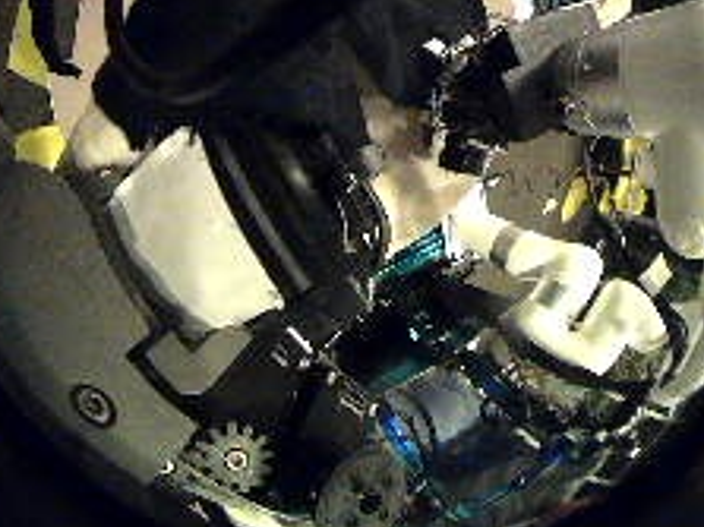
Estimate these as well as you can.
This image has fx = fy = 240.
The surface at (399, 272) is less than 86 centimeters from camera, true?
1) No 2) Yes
2

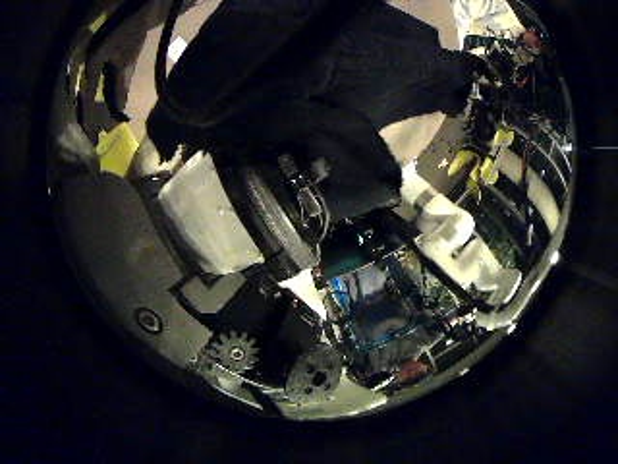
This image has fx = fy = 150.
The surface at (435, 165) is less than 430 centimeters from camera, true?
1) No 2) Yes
2

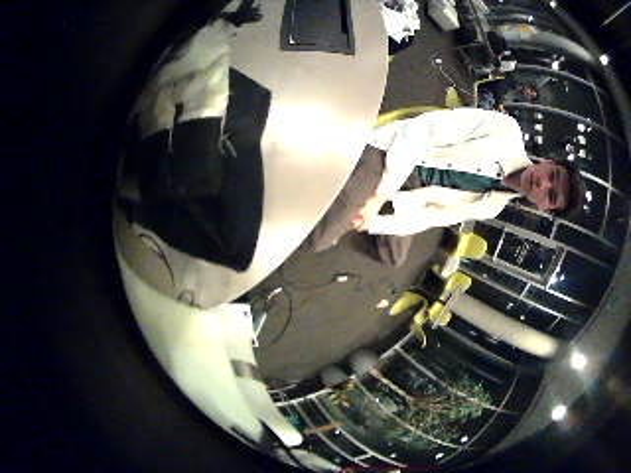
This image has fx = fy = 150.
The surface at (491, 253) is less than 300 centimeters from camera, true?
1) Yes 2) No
2

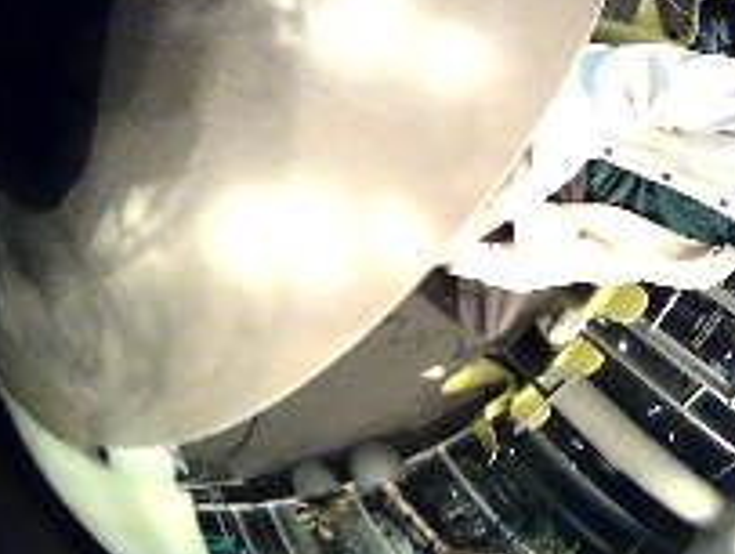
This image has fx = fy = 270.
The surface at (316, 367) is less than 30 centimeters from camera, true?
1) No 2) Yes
2

